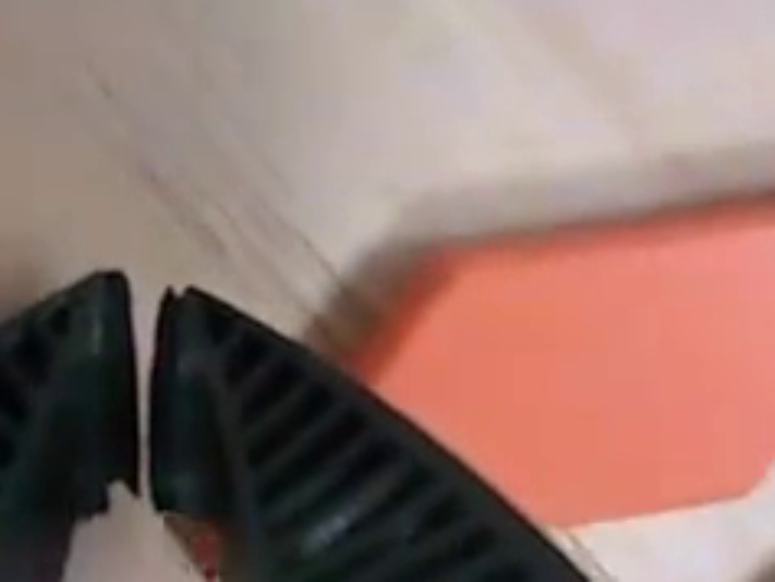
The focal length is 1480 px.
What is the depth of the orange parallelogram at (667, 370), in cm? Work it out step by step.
Real size ≈ 2.8 cm
Edges: (643, 215), (690, 509)
Size in the image = √((690 - 643)² + (509 - 215)²) = 298 px
Depth = focal length × real size / size in the image = 1480 × 2.8 / 298 = 13.9 cm
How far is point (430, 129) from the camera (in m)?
0.143
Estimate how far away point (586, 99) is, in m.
0.144
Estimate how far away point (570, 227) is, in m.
0.144
